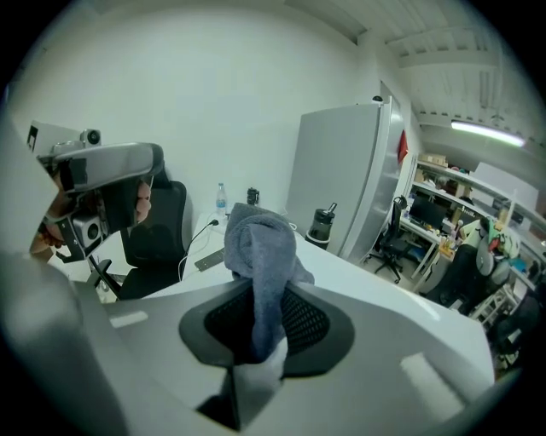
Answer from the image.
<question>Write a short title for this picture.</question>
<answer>Gripper Holding a Cloth in a Workshop</answer>
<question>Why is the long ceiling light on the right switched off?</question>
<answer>It's actually switched on and glowing white.</answer>
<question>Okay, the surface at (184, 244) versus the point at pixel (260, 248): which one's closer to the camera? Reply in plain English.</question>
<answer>From the camera's viewpoint, the closer of the surface at (184, 244) and the point at pixel (260, 248) is the point at pixel (260, 248).</answer>
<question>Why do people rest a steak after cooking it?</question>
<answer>Resting lets the juices settle back into the meat, so less runs out when it's cut.</answer>
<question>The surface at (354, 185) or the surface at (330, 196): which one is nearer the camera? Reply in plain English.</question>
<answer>Of the surface at (354, 185) and the surface at (330, 196), the shallower in depth is the surface at (354, 185).</answer>
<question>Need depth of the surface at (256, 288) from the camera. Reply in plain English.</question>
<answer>The camera sees the surface at (256, 288) at a depth of 8.6 centimeters.</answer>
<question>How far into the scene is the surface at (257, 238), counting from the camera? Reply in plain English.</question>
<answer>The z-distance from the camera to the surface at (257, 238) is 9.4 centimeters.</answer>
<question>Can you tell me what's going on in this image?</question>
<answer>A fisheye view shows a dark gripper with a blue-grey cloth at a white table, with a person's hand on a device at left and a cluttered workspace in the background.</answer>
